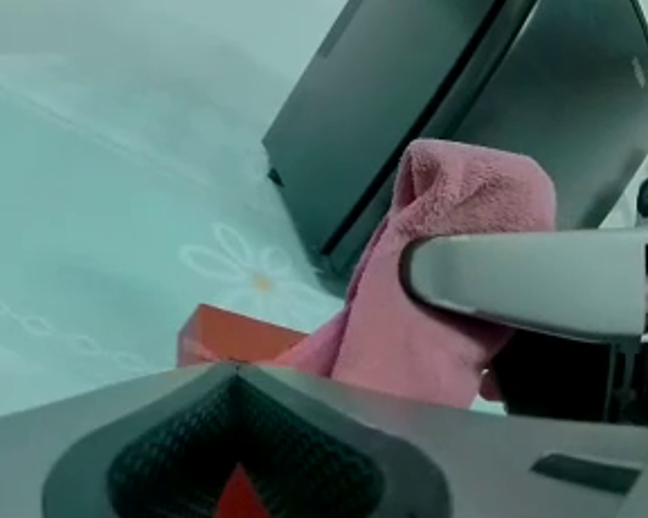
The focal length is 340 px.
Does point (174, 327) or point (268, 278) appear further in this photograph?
point (268, 278)

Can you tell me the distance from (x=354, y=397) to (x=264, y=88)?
32.39 inches

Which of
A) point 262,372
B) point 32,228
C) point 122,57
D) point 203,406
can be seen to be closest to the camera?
point 203,406

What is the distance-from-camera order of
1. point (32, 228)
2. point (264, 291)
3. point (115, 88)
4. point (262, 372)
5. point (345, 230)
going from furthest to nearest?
point (115, 88) → point (345, 230) → point (264, 291) → point (32, 228) → point (262, 372)

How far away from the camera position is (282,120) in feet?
1.82

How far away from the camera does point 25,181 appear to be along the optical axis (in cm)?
19.1

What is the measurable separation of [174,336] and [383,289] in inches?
5.68

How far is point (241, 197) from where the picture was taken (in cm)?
41.9

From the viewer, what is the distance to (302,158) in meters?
0.46

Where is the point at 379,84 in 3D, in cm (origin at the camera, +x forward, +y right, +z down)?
(36.2, 7.0, -19.5)

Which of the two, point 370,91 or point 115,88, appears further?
point 115,88

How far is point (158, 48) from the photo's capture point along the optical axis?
23.98 inches

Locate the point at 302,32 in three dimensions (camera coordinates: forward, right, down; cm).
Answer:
(70.8, -3.0, -54.0)

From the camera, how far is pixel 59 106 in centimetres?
28.8

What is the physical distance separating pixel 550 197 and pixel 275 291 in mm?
237

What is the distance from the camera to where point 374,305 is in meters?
0.12

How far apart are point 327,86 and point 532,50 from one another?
0.28 meters

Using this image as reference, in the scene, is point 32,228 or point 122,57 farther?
point 122,57

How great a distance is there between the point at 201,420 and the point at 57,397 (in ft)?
0.33

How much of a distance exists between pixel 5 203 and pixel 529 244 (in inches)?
11.25

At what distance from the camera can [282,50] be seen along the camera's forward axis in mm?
719

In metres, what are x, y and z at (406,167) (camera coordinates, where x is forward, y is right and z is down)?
(0.125, 0.031, -0.033)

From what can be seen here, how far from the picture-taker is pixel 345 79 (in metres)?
0.42
